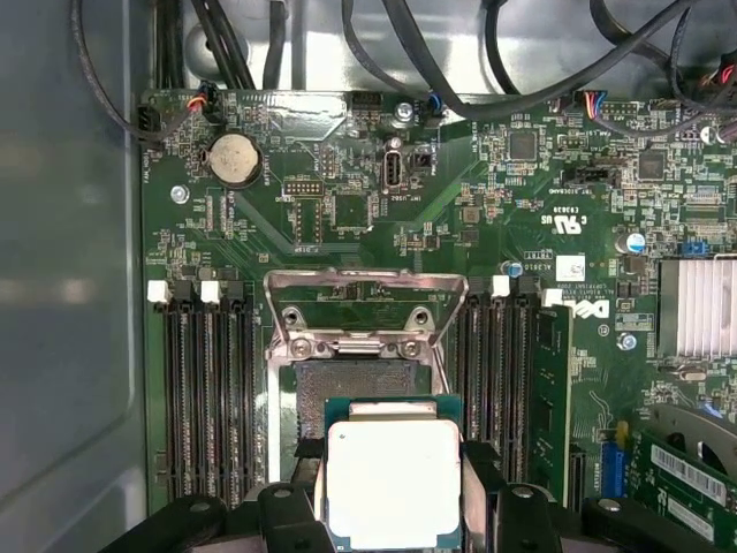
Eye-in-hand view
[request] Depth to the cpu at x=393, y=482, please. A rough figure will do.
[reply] I'd say 14 cm.
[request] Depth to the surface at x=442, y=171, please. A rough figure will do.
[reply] I'd say 20 cm.
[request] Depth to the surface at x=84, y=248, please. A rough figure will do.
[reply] I'd say 16 cm.
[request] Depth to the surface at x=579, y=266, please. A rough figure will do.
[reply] I'd say 20 cm.
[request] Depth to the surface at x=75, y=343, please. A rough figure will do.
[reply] I'd say 15 cm.
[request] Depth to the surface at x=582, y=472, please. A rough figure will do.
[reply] I'd say 20 cm.
